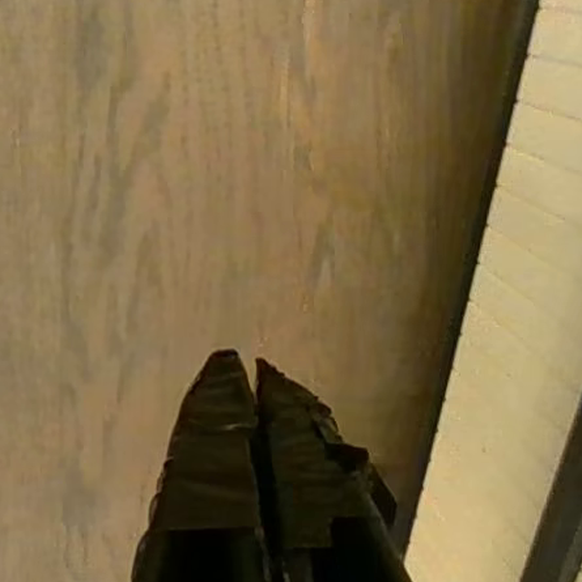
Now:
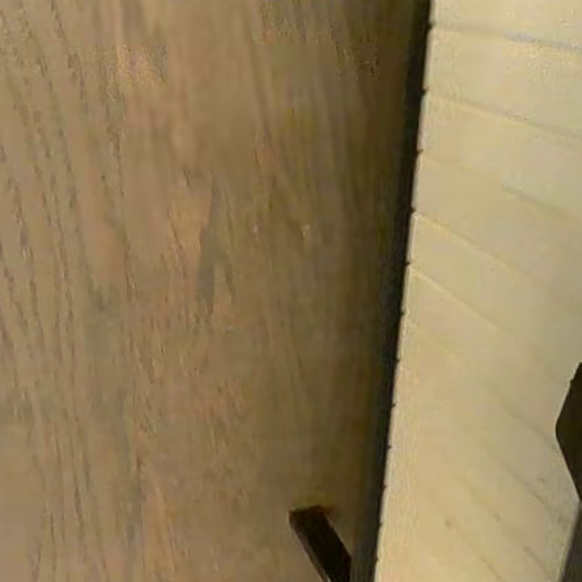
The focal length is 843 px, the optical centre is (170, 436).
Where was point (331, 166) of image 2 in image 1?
[422, 193]
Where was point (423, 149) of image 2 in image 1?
[499, 184]
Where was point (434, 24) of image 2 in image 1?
[518, 100]
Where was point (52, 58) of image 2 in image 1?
[234, 88]
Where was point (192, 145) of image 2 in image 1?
[322, 164]
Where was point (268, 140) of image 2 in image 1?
[378, 168]
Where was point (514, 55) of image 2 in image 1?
[569, 128]
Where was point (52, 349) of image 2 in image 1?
[192, 305]
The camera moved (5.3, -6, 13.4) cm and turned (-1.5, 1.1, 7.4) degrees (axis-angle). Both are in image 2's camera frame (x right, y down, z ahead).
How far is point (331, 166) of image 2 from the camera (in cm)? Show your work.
Same point in image 1: (422, 193)
Lens distortion: small
Without the rotation = (422, 193) rotated by (1.5, -1.1, -7.4) degrees = (372, 141)
Disparity in x = 372 - 331 = 41 px
Pixels from centre = 372 - 170 = 202 px
Depth = (focal length * move right - pixels from centre * move ahead) / disparity = (843 * 5.3 - 202 * 13.4) / 41 = (4467.9 - 2706.8) / 41 = 1761.1 / 41 = 43.0 cm
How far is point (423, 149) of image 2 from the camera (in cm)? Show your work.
Same point in image 1: (499, 184)
Lens distortion: small
Without the rotation = (499, 184) rotated by (1.5, -1.1, -7.4) degrees = (447, 122)
Disparity in y = 122 - 149 = -27 px
Pixels from centre = 122 - 436 = -314 px
Depth = (focal length * move down - pixels from centre * move ahead) / disparity = (843 * (-6) - (-314) * 13.4) / (-27) = (-5058 - (-4207.6)) / (-27) = -850.4 / (-27) = 31.5 cm
